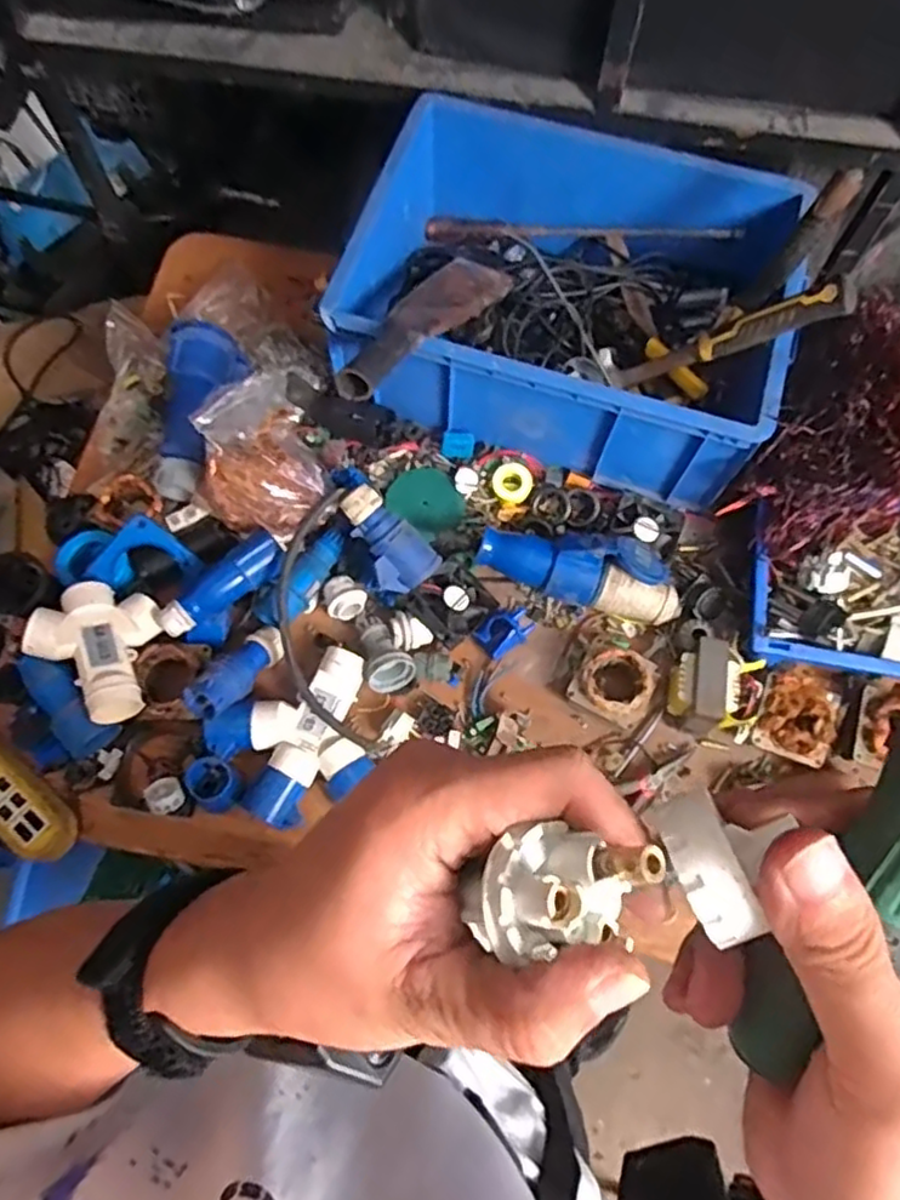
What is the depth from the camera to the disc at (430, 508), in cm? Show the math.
Edge pixels: (397, 477), (460, 525)
True size parallel to the image plane ≈ 9.4 cm
Apparent size = √((460 - 397)² + (525 - 477)²) = 79 px
Focal length ≈ 750 px
Distance from the camera = focal length · true size / apparent size = 750 · 9.4 / 79 = 89.2 cm
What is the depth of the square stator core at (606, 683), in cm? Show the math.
Edge pixels: (573, 675), (647, 711)
True size parallel to the image plane ≈ 9.0 cm
Apparent size = √((647 - 573)² + (711 - 675)²) = 82 px
Distance from the camera = focal length · true size / apparent size = 750 · 9.0 / 82 = 82.3 cm
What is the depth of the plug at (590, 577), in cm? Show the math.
Edge pixels: (479, 544), (679, 598)
True size parallel to the image plane ≈ 23.0 cm
Apparent size = √((679 - 479)² + (598 - 544)²) = 207 px
Distance from the camera = focal length · true size / apparent size = 750 · 23.0 / 207 = 83.3 cm
